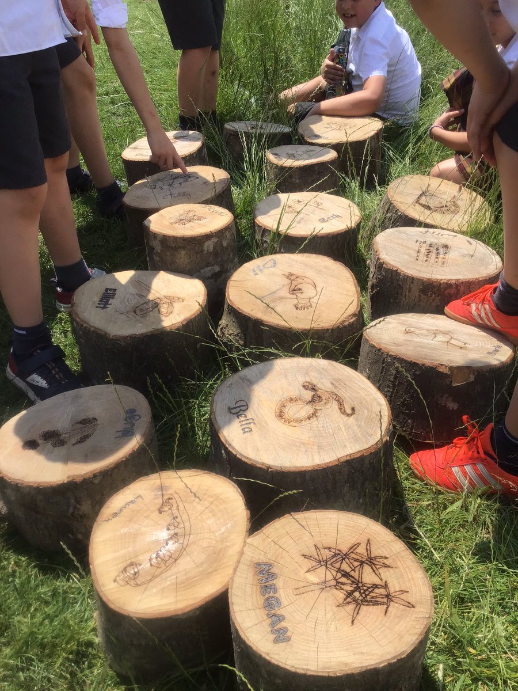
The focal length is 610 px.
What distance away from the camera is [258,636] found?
1209 millimetres

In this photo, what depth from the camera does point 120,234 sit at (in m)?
3.45

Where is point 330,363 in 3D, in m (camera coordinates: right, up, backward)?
(0.23, -0.06, -1.93)

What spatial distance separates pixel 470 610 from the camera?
5.36 ft

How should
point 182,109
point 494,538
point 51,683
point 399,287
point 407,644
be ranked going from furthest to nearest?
1. point 182,109
2. point 399,287
3. point 494,538
4. point 51,683
5. point 407,644

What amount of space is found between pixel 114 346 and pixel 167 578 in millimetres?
999

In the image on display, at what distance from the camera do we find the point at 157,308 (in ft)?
7.48

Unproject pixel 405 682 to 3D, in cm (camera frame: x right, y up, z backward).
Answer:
(30, -69, -124)

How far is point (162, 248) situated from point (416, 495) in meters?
1.46

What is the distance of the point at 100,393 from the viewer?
1.96 m

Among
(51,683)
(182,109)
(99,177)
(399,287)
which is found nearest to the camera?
(51,683)

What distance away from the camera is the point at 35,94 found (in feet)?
6.94

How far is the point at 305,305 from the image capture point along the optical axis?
2258 millimetres

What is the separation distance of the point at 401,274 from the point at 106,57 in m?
5.16

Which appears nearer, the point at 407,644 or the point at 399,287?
the point at 407,644

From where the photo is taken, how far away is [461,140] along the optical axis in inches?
131

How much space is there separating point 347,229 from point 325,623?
1.92m

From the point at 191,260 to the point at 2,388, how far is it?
95 centimetres

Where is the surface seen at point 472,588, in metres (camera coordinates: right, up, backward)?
(0.59, -0.67, -1.69)

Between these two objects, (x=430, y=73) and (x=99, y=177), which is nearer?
(x=99, y=177)

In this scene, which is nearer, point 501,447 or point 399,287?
point 501,447

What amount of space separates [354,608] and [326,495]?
428 mm

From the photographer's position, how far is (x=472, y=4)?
158 centimetres
